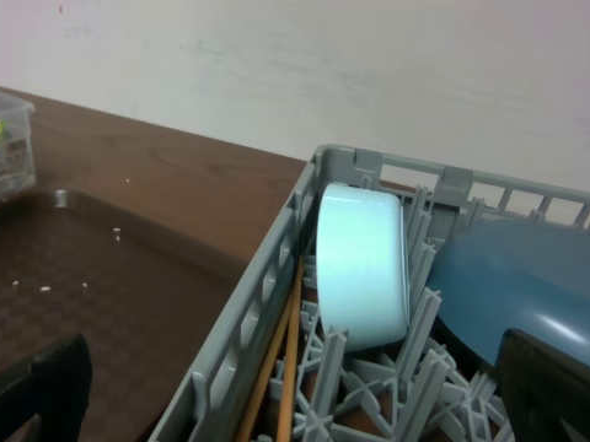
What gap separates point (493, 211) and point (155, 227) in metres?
0.360

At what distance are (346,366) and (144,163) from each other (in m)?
0.425

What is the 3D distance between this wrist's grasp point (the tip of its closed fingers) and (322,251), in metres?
0.146

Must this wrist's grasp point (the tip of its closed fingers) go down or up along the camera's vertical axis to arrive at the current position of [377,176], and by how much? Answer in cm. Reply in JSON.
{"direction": "up", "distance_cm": 8.3}

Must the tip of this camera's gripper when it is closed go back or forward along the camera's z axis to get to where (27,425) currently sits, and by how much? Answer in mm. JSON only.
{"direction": "back", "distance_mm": 26}

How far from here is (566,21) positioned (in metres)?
0.459

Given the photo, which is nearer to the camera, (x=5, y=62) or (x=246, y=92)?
(x=246, y=92)

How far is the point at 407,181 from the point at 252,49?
1.011 feet

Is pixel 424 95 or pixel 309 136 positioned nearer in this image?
pixel 424 95

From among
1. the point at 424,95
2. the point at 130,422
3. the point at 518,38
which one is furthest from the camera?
the point at 424,95

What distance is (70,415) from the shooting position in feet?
0.274

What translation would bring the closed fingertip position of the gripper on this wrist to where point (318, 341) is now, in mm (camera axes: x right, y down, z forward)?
(18, 56, 203)

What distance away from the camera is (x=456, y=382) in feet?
0.947

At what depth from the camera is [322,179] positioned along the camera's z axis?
17.12 inches

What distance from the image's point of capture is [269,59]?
0.598 meters

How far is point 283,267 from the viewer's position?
0.296 m

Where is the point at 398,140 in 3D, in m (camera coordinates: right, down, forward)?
(0.152, -0.118, 0.586)

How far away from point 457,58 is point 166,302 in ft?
1.507

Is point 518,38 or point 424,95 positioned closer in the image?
point 518,38

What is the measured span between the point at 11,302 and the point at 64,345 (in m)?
0.293

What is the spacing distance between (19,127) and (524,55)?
0.597 meters

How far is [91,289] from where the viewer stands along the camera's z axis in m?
0.340

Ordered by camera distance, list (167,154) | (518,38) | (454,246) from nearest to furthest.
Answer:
(454,246) < (518,38) < (167,154)

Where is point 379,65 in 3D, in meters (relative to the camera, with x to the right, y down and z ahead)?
(0.116, -0.215, 0.550)

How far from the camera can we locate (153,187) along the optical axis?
0.516 metres

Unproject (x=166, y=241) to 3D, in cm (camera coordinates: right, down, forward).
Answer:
(-13.1, 2.1, 40.8)

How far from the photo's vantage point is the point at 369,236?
24.2 centimetres
